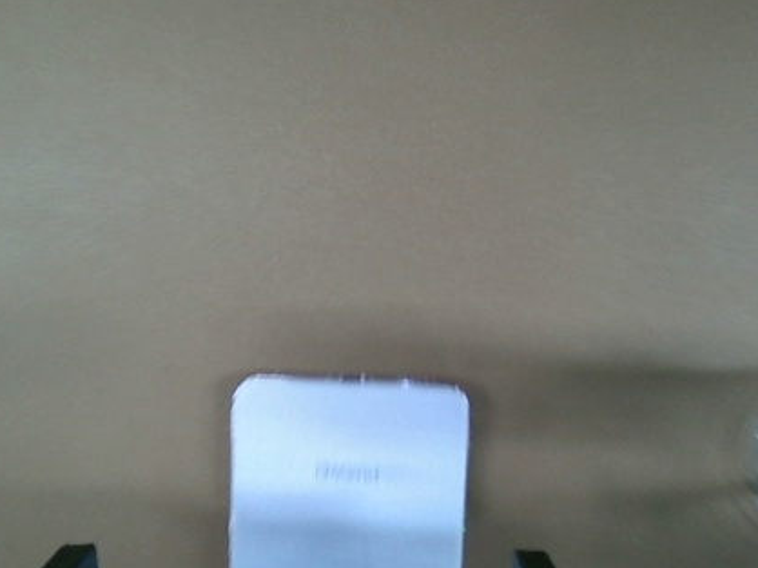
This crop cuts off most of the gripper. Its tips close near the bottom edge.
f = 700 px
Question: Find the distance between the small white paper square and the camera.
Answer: The camera sees the small white paper square at a depth of 21.7 cm.

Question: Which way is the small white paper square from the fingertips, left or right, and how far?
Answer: The left-right offset of the small white paper square with respect to the end effector is 0.8 cm right.

